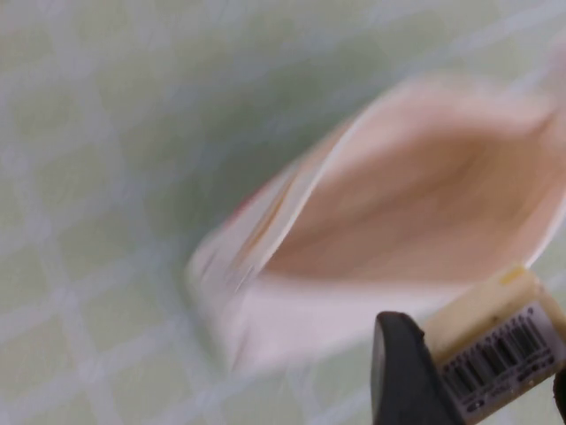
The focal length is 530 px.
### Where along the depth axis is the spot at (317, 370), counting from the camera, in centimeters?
The camera sees the spot at (317, 370) at a depth of 29.3 centimeters.

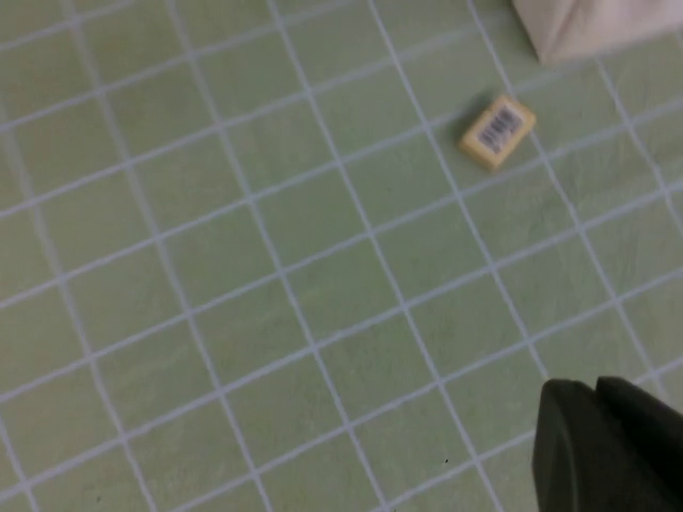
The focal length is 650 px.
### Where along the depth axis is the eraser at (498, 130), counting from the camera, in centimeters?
The camera sees the eraser at (498, 130) at a depth of 32.8 centimeters.

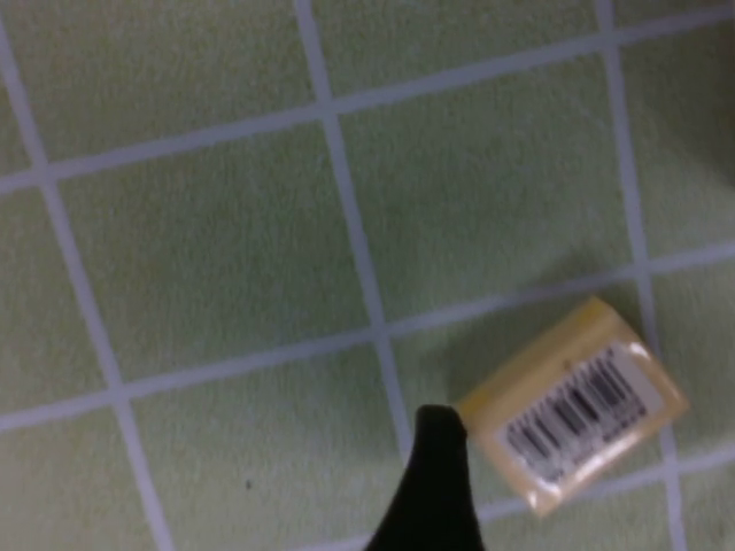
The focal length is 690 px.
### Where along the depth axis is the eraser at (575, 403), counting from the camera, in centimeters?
The camera sees the eraser at (575, 403) at a depth of 11.9 centimeters.

